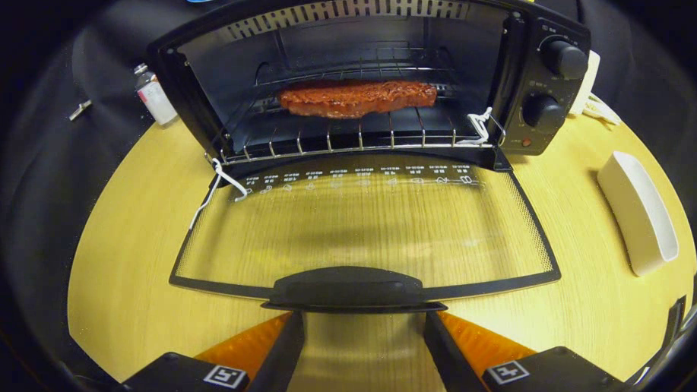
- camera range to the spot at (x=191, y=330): 5.9 in
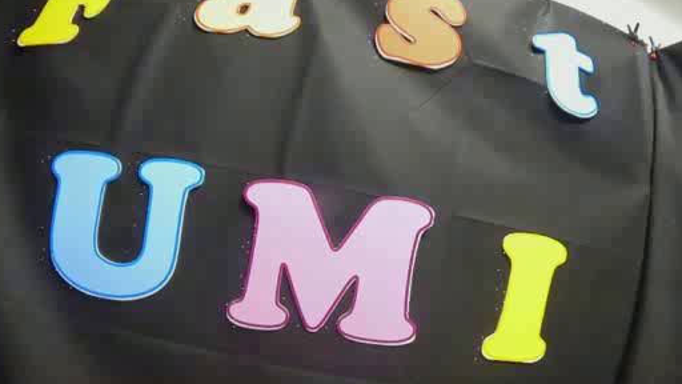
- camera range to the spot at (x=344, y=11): 36.1 in
